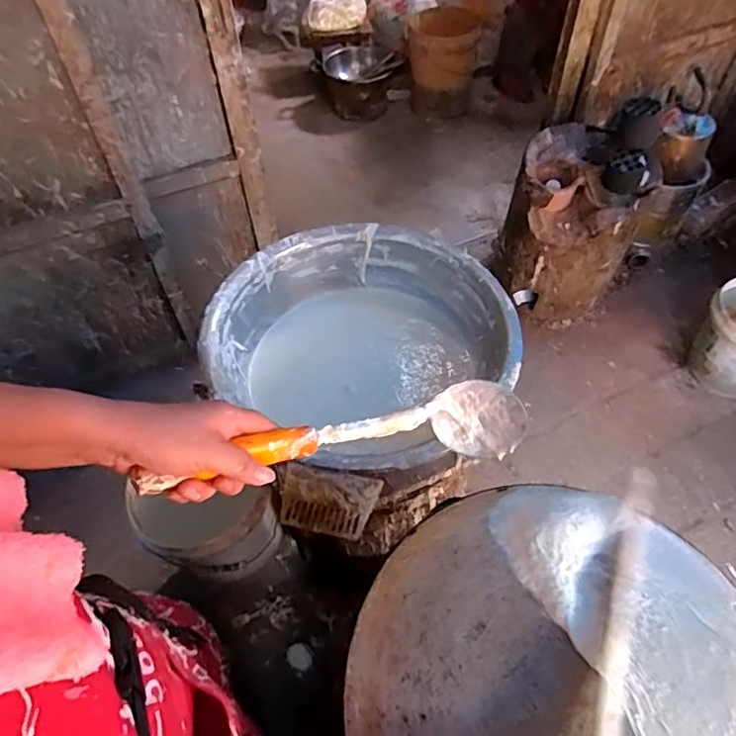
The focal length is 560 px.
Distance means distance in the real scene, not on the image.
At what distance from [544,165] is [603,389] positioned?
694 millimetres

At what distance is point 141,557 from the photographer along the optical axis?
1.40 meters

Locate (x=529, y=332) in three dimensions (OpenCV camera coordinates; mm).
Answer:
(521, -113, 1801)

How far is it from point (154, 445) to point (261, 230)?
1334mm

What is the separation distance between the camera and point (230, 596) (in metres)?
1.34

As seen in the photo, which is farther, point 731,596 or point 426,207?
point 426,207

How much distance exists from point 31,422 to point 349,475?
61.2 cm

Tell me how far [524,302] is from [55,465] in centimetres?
169.3

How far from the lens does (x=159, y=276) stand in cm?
153.4

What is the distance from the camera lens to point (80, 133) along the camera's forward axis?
3.981ft

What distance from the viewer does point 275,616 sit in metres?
1.31

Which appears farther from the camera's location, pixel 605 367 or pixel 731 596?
pixel 605 367

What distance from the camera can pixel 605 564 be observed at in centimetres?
51.6

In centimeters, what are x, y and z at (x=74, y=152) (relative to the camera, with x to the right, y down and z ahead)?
(-65.1, -47.7, 124.0)

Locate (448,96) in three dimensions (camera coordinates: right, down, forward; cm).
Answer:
(38.3, -128.9, 265.2)

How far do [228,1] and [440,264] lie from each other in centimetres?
74.9

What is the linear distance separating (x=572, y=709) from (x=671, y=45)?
6.824 feet

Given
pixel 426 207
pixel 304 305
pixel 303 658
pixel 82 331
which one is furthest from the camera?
pixel 426 207

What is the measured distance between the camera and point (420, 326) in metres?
1.06

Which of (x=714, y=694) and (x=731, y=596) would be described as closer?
(x=714, y=694)

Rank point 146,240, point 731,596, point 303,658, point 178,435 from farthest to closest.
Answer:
point 146,240 → point 303,658 → point 731,596 → point 178,435

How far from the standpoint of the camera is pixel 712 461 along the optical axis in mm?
1533

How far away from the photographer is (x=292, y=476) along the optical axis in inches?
36.37
